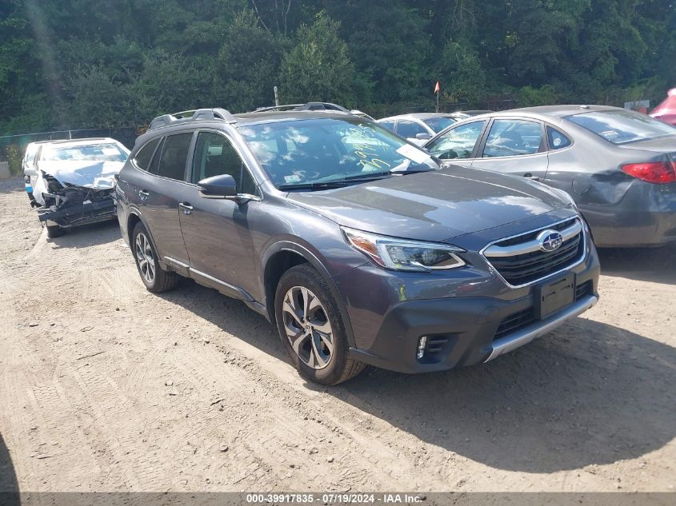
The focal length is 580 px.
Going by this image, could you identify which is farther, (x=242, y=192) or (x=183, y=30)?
(x=183, y=30)

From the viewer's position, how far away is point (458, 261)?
10.7 feet

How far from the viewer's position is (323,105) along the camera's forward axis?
5773mm

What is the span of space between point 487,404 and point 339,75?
29663 mm

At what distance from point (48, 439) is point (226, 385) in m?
1.17

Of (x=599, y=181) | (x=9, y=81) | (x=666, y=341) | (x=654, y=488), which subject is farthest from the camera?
(x=9, y=81)

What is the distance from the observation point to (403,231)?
336cm

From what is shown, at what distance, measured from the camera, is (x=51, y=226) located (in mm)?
10508

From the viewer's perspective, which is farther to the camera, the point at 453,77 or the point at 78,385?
the point at 453,77

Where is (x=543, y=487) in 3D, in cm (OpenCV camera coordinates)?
(99, 113, 280)

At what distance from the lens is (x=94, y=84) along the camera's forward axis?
2947 centimetres

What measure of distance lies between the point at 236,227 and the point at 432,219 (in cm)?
163

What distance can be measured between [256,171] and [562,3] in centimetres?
3860

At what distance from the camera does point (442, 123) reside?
527 inches

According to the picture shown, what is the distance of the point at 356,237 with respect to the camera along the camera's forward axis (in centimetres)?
344

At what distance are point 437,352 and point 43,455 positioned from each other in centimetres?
245

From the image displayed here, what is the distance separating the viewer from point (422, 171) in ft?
15.1

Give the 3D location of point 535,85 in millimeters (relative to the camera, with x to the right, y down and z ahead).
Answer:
(13416, -11352, 39469)

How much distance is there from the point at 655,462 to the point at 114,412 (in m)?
3.27

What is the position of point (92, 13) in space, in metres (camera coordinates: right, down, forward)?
(-14.06, -13.69, 33.28)

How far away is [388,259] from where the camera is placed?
3299 mm

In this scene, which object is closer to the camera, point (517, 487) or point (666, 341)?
point (517, 487)

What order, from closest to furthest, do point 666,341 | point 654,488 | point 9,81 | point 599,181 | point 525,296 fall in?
point 654,488 < point 525,296 < point 666,341 < point 599,181 < point 9,81
